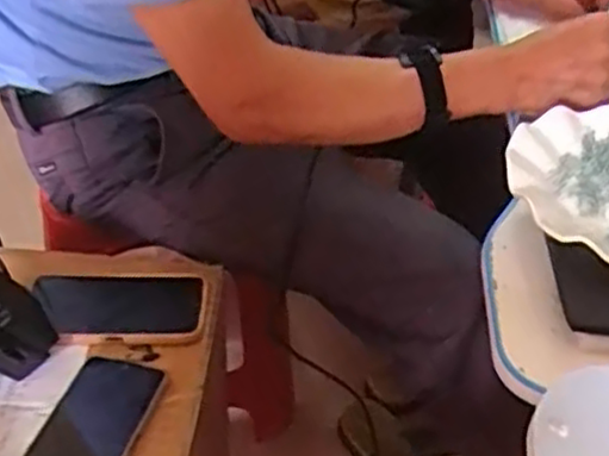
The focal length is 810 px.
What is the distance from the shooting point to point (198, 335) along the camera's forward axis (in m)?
0.75

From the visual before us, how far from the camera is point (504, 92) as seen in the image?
2.327 feet

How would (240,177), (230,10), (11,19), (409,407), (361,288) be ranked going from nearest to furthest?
(230,10)
(11,19)
(240,177)
(361,288)
(409,407)

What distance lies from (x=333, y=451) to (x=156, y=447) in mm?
618

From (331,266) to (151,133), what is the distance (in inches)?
8.94

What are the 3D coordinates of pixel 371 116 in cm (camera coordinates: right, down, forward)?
(5.5, -9.3, 67.4)

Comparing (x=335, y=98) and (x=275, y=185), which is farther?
(x=275, y=185)

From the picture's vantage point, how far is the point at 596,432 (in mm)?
388

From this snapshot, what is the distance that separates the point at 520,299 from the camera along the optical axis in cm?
55.0

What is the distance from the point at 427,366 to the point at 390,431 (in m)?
0.42

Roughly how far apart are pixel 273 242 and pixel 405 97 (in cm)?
24.8

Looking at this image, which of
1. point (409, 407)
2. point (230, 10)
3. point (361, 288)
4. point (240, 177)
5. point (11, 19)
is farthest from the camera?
point (409, 407)

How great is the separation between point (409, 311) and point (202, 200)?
236 millimetres

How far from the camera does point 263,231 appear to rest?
0.83m

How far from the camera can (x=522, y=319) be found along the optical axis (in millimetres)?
537

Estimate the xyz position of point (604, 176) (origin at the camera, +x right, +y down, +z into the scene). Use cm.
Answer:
(23.3, -4.0, 61.9)

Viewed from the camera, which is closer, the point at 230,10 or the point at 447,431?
the point at 230,10

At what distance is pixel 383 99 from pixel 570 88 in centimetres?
16.1

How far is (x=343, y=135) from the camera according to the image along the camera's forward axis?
0.69m

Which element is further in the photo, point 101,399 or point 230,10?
point 101,399

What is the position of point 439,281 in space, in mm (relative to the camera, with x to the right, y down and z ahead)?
(133, 53, 799)

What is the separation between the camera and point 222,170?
79.0 cm

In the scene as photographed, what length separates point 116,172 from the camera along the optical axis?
81.6cm
